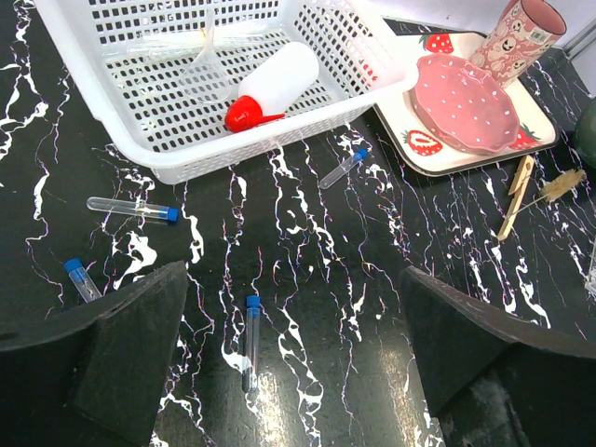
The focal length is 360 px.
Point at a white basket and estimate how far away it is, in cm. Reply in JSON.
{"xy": [172, 134], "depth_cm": 40.7}
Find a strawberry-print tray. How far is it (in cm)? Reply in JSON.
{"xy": [423, 151], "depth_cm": 51.9}
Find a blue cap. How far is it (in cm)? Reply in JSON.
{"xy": [73, 264], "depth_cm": 32.0}
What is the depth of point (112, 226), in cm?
35.3
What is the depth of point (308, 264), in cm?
39.8
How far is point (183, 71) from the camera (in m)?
0.450
